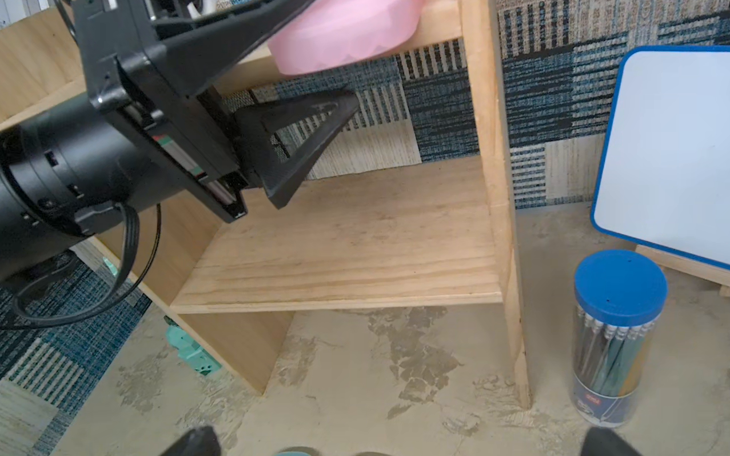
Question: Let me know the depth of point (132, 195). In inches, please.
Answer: 8.1 in.

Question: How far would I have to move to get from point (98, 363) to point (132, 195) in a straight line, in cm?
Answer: 77.6 cm.

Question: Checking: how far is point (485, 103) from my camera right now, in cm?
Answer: 21.0 cm.

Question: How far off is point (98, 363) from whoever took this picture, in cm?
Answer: 80.8 cm.

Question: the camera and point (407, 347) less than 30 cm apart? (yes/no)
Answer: No.

